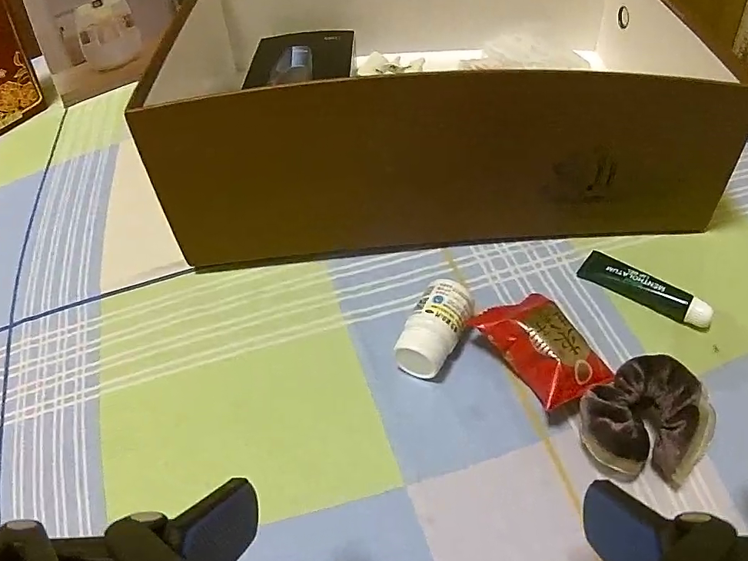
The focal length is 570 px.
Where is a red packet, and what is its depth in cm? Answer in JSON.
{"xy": [533, 335], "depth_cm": 27.1}
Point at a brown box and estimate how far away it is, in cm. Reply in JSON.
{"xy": [635, 141], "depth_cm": 28.3}
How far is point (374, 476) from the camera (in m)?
0.262
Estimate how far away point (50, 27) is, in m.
0.380
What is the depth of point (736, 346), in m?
0.300
